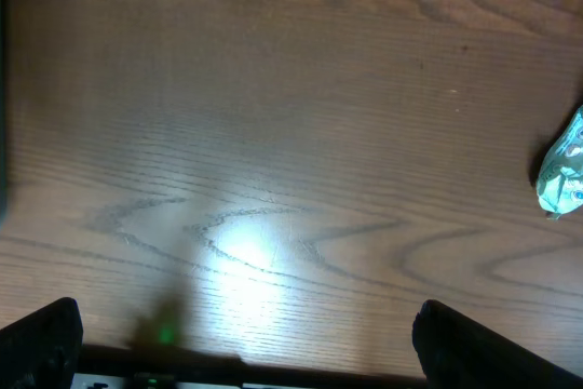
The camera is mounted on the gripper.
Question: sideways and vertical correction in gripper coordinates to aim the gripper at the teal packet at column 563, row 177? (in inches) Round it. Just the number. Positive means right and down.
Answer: (11, 2)

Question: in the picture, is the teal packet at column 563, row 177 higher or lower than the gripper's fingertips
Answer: higher

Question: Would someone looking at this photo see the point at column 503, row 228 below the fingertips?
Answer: no

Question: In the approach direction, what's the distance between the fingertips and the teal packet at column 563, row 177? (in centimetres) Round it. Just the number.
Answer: 21

